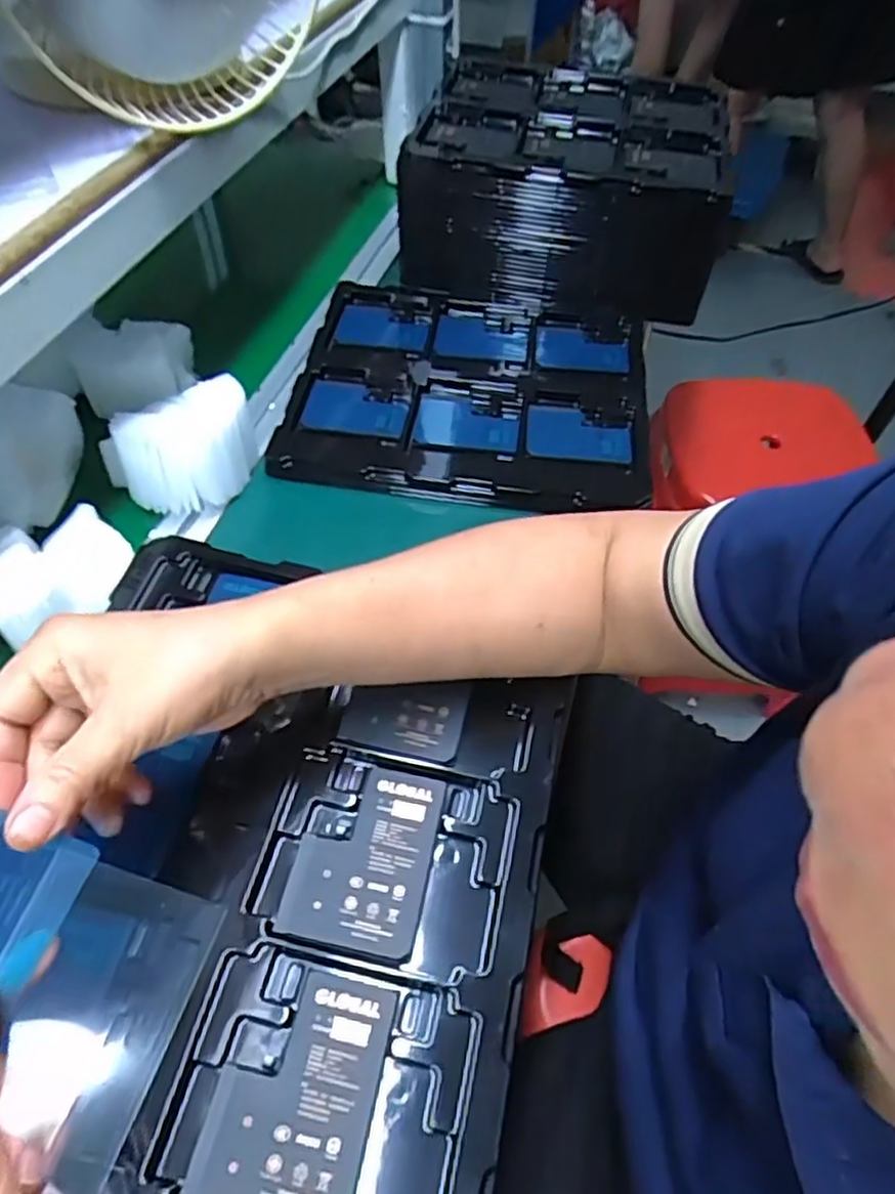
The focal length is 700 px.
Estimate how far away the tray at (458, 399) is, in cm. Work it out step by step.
Opposite edges: (290, 394), (648, 438)
Physical span ≈ 33.5 cm
Span in pixels = sqrt((648 - 290)^2 + (438 - 394)^2) = 361 px
Depth = focal length * physical span / span in pixels = 700 * 33.5 / 361 = 65.0 cm
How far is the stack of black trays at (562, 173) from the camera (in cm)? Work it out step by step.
Opposite edges: (398, 163), (730, 207)
Physical span ≈ 35.4 cm
Span in pixels = sqrt((730 - 398)^2 + (207 - 163)^2) = 335 px
Depth = focal length * physical span / span in pixels = 700 * 35.4 / 335 = 74.0 cm
